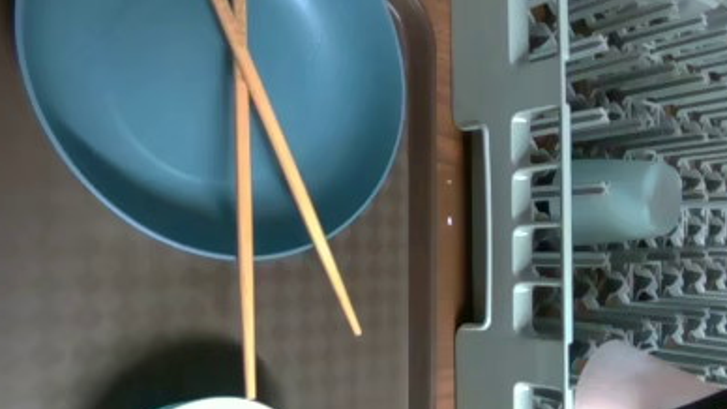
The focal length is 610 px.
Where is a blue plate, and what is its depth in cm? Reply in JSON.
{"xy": [122, 49], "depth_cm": 31.2}
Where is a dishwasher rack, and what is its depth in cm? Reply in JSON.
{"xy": [636, 53], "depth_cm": 58.5}
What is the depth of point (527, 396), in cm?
43.1
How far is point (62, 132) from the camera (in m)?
0.271
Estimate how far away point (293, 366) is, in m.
0.381
